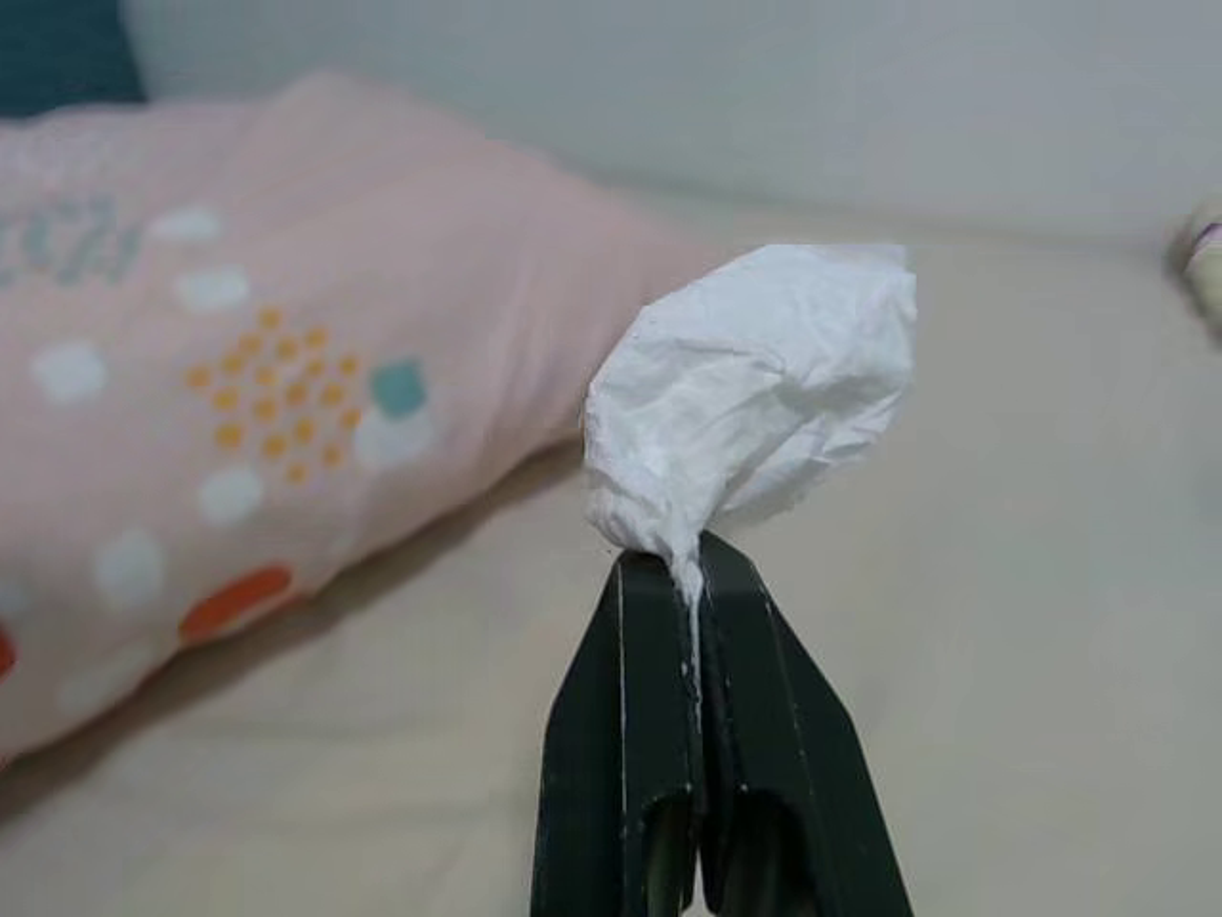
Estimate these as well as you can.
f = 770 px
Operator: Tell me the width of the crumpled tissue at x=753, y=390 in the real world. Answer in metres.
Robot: About 0.037 metres.
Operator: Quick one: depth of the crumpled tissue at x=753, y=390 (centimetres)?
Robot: About 11.1 centimetres.
